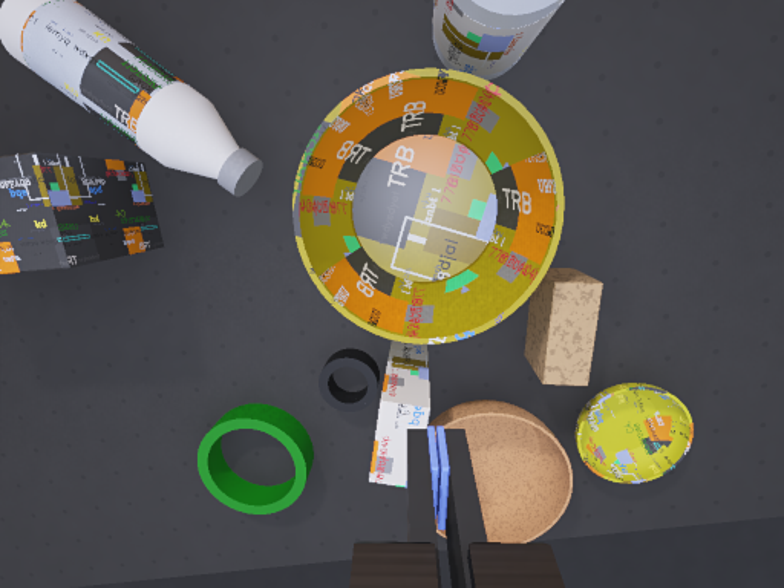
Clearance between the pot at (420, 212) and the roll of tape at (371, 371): 5.5 cm
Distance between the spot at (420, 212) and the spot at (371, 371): 12.7 cm
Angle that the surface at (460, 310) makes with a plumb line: 15 degrees
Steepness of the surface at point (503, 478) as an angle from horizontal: 0 degrees
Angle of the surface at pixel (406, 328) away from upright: 8 degrees
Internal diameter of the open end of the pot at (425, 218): 14.5 cm
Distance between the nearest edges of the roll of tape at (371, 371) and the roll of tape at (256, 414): 4.3 cm
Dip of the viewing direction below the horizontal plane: 75 degrees
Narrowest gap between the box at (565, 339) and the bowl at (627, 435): 3.2 cm
